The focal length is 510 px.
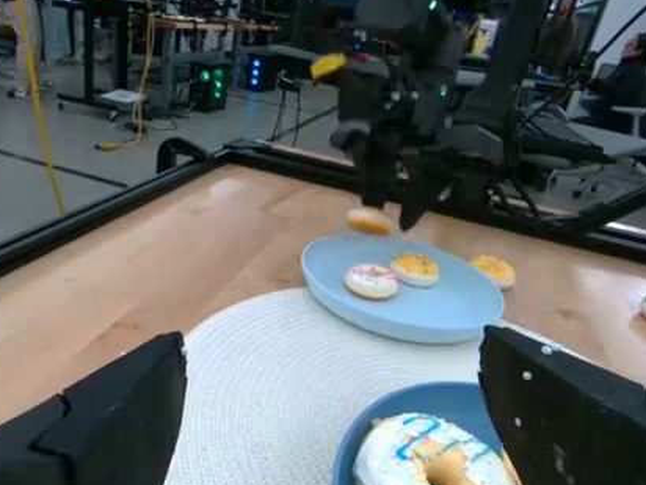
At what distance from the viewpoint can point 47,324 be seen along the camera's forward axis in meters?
0.352

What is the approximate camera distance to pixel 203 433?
11.30 inches

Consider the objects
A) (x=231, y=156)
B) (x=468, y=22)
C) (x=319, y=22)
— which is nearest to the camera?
(x=468, y=22)

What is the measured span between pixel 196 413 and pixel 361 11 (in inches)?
13.63

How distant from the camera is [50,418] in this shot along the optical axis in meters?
0.064

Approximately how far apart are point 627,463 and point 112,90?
4.895 metres

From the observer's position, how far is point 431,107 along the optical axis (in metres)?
0.468

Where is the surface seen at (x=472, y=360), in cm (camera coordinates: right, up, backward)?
(11.6, -9.2, -40.5)

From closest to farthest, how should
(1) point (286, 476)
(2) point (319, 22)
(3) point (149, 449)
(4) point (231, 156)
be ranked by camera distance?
(3) point (149, 449) → (1) point (286, 476) → (4) point (231, 156) → (2) point (319, 22)

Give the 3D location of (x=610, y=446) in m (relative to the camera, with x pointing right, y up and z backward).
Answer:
(0.039, -0.028, -0.072)

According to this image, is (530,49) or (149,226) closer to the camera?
(149,226)

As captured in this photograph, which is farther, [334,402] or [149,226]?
[149,226]

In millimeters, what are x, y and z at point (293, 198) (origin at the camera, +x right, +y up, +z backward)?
(-41, 59, -688)

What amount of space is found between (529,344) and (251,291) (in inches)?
14.55

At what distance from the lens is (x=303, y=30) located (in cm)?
126.1

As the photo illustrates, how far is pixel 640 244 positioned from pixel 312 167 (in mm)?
470

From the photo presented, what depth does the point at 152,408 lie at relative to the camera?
8.2cm

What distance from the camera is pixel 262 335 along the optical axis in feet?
1.267

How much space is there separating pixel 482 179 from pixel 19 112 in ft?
13.576

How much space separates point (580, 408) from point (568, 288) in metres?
0.557

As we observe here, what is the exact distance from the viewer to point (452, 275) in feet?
1.664

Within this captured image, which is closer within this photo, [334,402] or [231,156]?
[334,402]

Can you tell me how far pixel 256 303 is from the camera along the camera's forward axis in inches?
16.75
